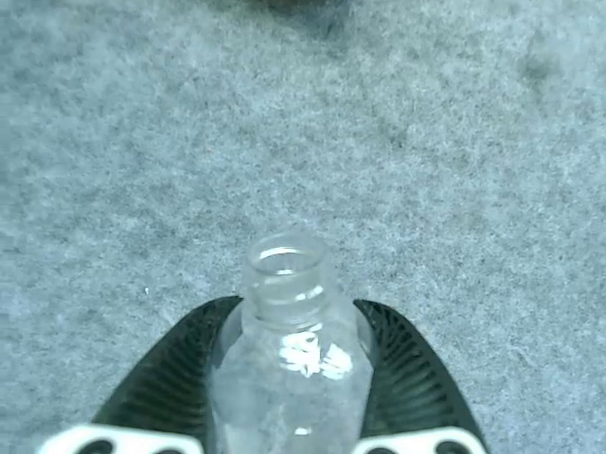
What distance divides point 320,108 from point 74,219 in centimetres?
10.0

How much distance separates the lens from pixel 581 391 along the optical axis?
19.8cm

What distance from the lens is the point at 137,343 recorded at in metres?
0.165

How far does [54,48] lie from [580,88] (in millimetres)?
205

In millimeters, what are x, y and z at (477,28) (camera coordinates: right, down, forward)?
(65, -79, 170)

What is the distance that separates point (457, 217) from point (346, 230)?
4.8 cm

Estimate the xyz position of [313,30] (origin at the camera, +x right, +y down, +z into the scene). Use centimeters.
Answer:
(0.0, -7.4, 16.0)

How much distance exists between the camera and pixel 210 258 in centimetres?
16.5

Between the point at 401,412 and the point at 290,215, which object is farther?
the point at 290,215

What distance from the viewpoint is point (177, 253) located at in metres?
0.163

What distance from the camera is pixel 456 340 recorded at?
186 millimetres

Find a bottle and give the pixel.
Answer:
(286, 379)

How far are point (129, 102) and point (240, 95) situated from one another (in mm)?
39

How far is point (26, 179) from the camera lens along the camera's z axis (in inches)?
5.99

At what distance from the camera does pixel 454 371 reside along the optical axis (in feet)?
0.615

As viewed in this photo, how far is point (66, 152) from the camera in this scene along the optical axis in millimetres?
153

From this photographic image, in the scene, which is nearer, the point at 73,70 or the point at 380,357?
the point at 380,357

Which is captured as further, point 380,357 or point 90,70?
point 90,70
